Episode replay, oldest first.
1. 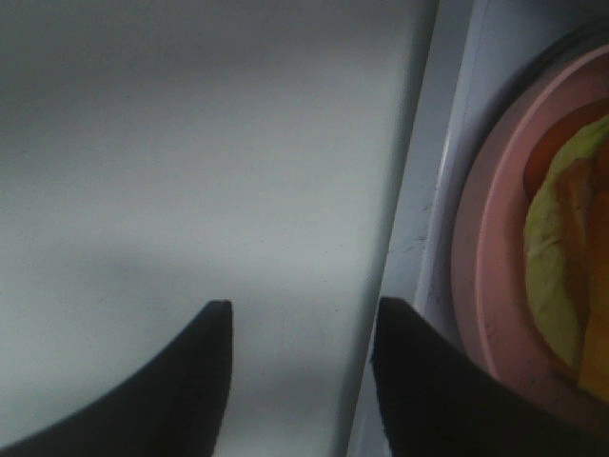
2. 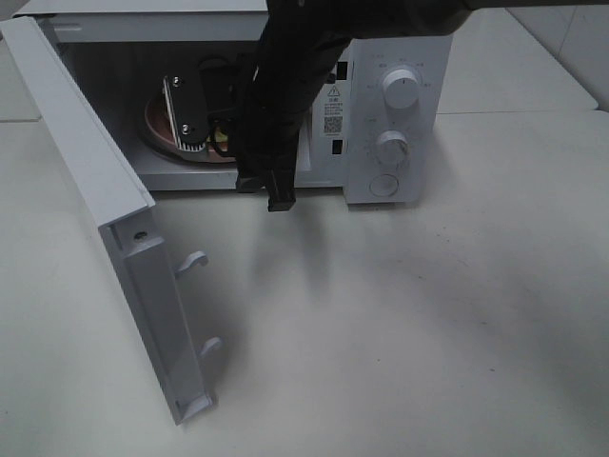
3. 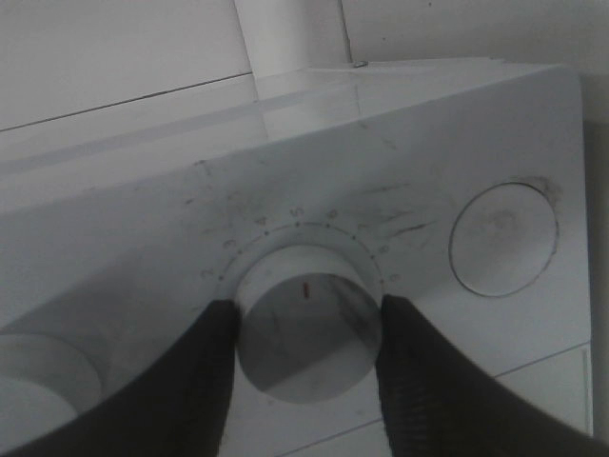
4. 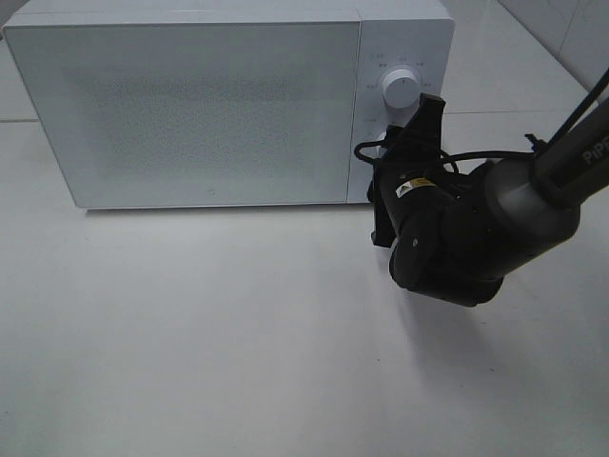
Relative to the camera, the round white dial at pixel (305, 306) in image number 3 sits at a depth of 11.4 cm.
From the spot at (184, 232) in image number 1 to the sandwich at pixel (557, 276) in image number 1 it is 18.2 cm.
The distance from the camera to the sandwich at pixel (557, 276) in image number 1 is 23.4 cm.
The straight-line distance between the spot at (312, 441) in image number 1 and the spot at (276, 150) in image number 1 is 16.4 cm.
